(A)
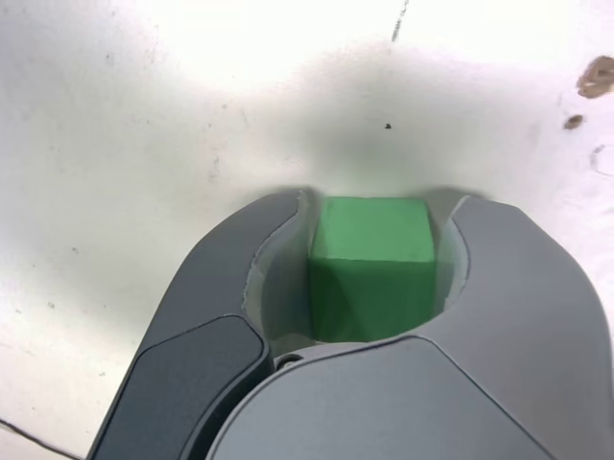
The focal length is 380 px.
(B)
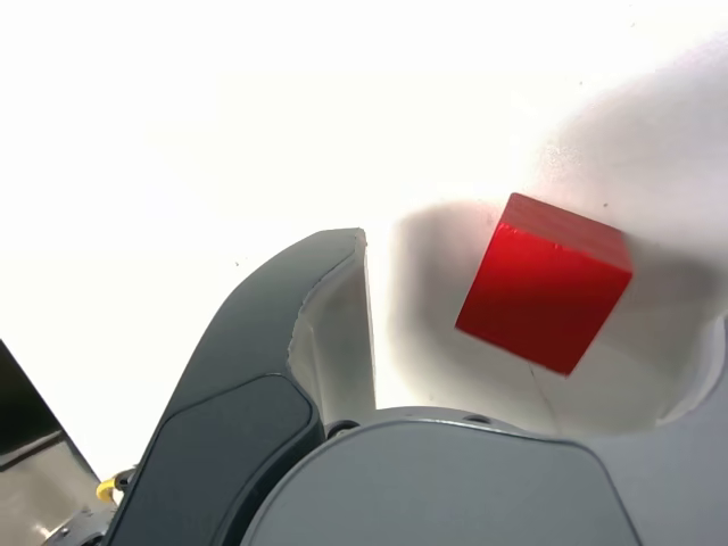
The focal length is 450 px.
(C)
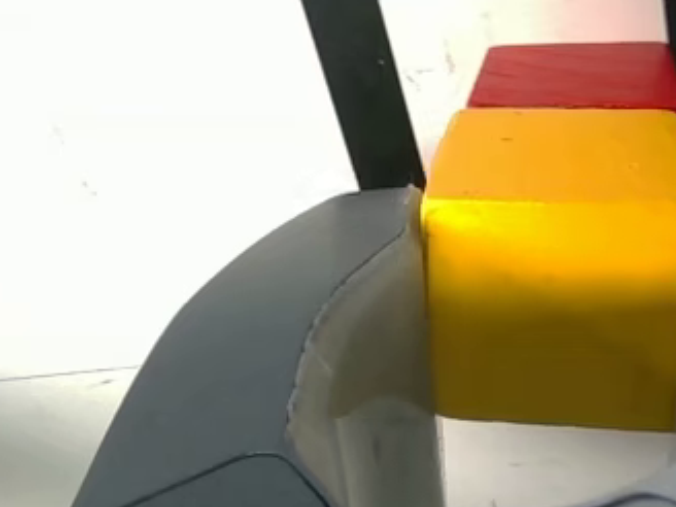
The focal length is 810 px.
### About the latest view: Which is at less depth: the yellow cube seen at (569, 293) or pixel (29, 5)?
yellow cube seen at (569, 293)

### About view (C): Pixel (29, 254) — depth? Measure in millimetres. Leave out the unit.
249

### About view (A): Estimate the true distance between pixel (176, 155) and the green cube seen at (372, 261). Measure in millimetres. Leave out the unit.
94

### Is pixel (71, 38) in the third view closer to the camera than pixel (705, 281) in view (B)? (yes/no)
no

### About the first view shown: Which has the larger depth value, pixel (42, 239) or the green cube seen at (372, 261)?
pixel (42, 239)

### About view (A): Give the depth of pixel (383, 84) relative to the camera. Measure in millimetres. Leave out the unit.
128

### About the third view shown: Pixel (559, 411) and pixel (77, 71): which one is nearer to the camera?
pixel (559, 411)

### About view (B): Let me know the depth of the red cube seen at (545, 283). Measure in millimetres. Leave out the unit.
119

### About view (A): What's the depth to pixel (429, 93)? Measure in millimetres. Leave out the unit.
127

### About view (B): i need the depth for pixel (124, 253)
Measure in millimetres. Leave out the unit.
261

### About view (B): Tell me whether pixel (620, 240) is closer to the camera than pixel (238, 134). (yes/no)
yes

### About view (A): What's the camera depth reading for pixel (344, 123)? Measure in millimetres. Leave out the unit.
137

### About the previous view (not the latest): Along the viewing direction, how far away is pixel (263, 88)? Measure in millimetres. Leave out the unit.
186

